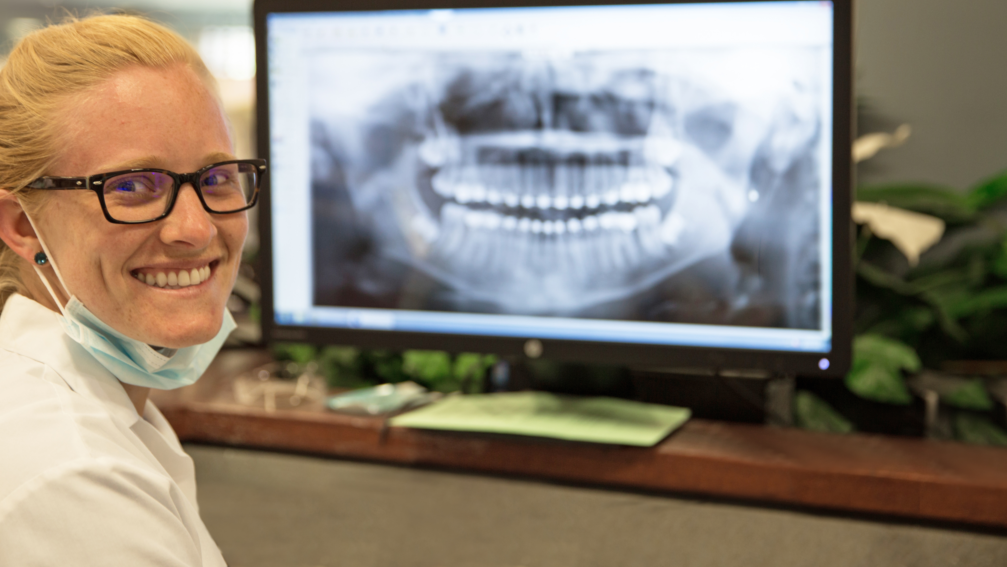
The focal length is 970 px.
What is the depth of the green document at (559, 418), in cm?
109.7
